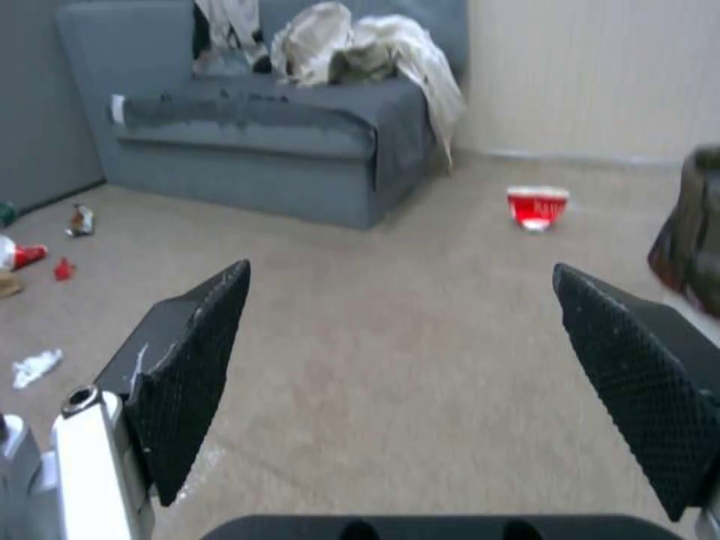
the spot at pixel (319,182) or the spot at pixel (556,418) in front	The spot at pixel (556,418)
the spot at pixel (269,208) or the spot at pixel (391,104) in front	The spot at pixel (391,104)
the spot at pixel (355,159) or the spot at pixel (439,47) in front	The spot at pixel (355,159)
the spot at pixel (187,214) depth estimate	132.1 cm
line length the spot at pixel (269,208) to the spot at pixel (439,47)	78.6 cm
